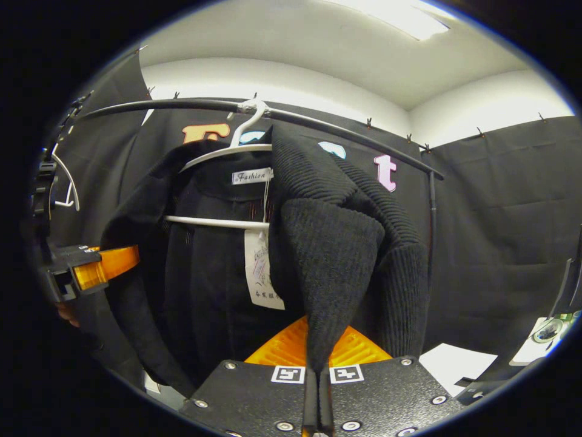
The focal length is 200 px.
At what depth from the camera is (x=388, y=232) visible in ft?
0.44

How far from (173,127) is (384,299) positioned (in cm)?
128.0

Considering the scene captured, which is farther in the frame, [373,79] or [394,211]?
[373,79]

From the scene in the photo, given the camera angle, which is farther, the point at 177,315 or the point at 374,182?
the point at 177,315

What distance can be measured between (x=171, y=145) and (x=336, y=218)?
1133mm

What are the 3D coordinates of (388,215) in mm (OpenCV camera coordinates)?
(77, -3, 140)

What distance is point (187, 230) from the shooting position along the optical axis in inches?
9.28

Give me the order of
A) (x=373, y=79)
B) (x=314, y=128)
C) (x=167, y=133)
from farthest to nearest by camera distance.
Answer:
(x=373, y=79) → (x=167, y=133) → (x=314, y=128)

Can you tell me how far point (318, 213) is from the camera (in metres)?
0.12

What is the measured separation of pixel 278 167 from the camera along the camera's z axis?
0.16m

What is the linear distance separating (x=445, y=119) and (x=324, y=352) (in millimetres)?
2982

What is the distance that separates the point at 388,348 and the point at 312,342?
0.214 feet

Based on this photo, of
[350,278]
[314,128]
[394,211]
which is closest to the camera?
[350,278]

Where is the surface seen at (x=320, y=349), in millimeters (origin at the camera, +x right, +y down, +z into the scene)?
(12, 75, 77)

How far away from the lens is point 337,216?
0.394 ft

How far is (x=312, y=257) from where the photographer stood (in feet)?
0.36

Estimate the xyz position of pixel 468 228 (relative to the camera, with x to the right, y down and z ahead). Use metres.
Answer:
(1.083, 0.063, 0.818)

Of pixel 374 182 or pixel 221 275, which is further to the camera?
pixel 221 275

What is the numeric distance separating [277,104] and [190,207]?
1193 mm

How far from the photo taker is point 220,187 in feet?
0.74

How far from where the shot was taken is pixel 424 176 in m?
1.20

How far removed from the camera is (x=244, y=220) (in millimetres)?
209

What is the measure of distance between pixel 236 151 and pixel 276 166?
9.6 centimetres
